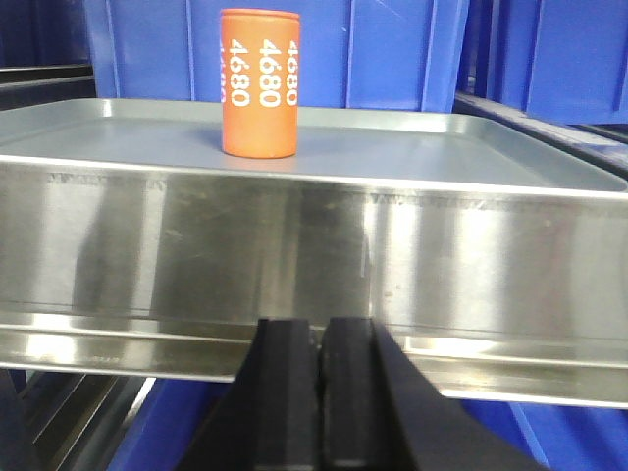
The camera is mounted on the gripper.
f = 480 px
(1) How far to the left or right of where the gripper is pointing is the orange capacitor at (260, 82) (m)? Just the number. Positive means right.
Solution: -0.028
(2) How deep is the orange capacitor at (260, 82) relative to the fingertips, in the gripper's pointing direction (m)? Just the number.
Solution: 0.179
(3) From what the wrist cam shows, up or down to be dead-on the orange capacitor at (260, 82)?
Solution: up
